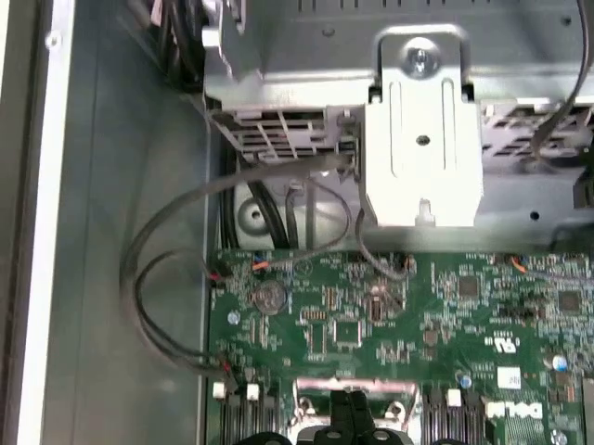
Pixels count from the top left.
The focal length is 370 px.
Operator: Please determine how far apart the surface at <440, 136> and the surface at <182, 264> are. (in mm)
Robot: Roughly 145 millimetres in a straight line.
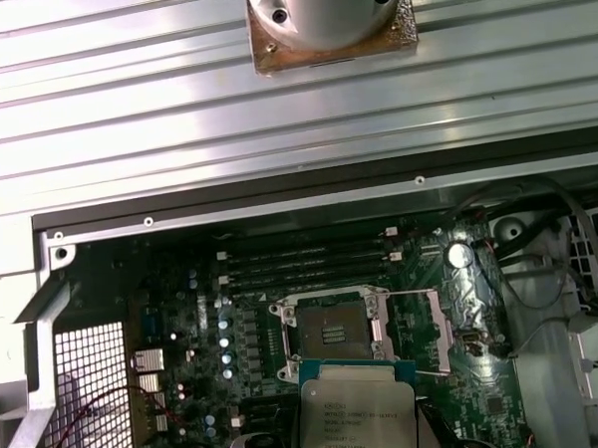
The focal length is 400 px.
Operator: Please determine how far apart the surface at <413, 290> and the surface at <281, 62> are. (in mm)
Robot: Roughly 244 millimetres in a straight line.
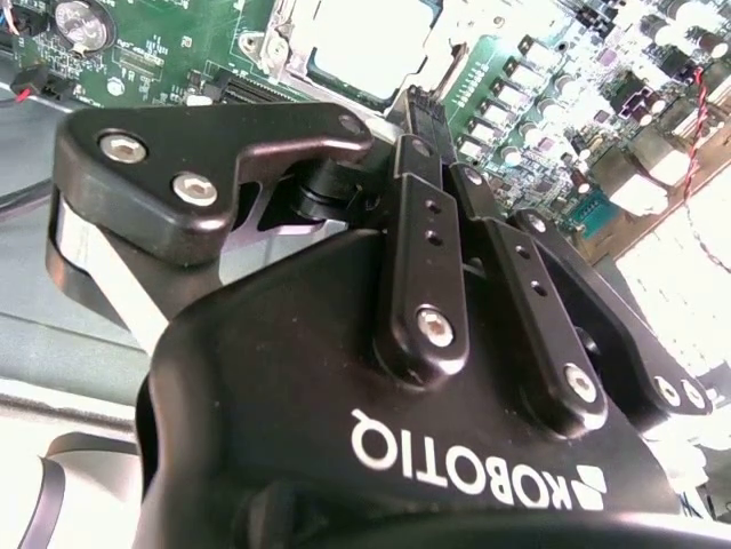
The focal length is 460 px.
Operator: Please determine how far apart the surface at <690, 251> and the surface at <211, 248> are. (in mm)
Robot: Roughly 222 millimetres in a straight line.
